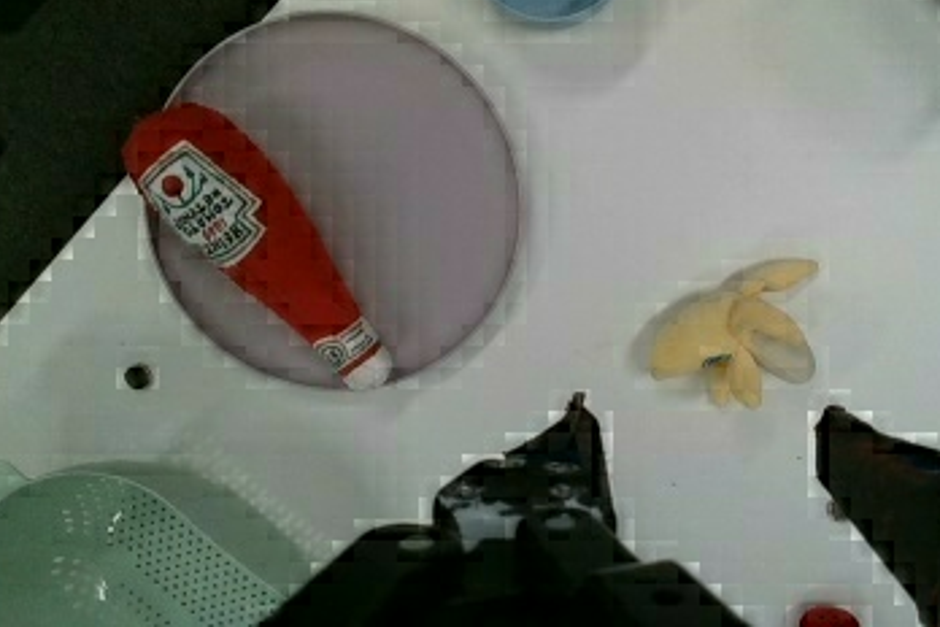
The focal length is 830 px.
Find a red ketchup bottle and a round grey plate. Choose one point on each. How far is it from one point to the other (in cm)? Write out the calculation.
Red ketchup bottle: at (255, 244), depth ≈ 48.4 cm
Round grey plate: at (411, 152), depth ≈ 54.8 cm
Difference across the image ≈ 10.3 cm
Depth difference = 54.8 - 48.4 = 6.4 cm
Total distance = sqrt(difference across the image^2 + depth difference^2) = sqrt(10.3^2 + 6.4^2) = 12.1 cm
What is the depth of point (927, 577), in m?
0.14
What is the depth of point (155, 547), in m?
0.53
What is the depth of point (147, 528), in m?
0.53
